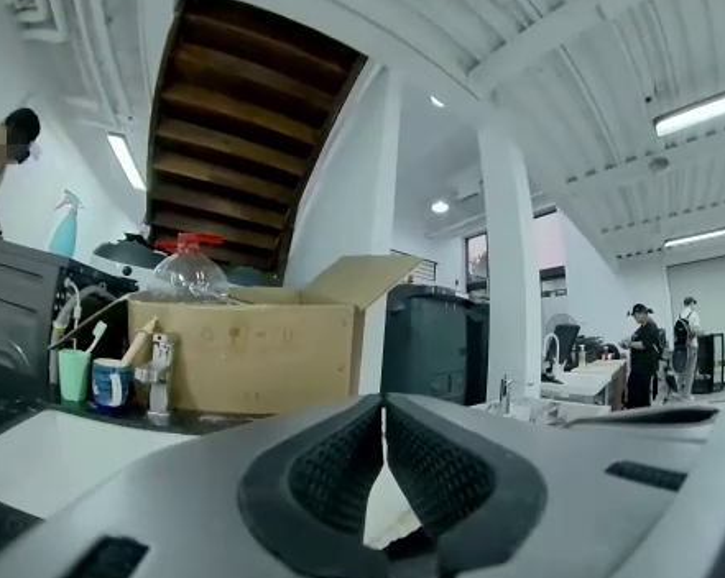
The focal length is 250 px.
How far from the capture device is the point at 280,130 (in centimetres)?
153.8

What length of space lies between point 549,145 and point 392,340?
7.636 ft

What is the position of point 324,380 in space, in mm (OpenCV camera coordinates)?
(-99, 235, 622)

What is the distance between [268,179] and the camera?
74.64 inches

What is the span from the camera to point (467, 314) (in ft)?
4.515

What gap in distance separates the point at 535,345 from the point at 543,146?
192.4cm

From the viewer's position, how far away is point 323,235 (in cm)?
161.9

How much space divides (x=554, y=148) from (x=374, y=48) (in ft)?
6.269

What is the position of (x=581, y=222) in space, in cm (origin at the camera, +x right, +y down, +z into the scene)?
(298.8, -88.6, 260.1)

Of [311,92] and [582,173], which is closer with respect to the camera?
[311,92]

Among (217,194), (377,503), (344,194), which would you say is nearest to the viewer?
(377,503)

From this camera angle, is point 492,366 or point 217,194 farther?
point 217,194

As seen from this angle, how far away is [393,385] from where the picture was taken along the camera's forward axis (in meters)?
1.114

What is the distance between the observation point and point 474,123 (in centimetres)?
151.5

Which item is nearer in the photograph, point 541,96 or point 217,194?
point 541,96

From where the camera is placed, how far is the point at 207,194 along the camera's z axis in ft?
6.060

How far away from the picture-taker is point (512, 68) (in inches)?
41.46

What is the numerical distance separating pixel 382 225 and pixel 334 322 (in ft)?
1.836

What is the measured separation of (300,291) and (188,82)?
1702mm

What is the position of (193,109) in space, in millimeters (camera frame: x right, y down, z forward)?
(-1214, -1231, 1314)

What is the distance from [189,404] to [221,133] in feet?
6.138

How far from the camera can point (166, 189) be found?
168.8 cm

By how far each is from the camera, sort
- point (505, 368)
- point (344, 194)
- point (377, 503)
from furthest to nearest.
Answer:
point (344, 194)
point (505, 368)
point (377, 503)
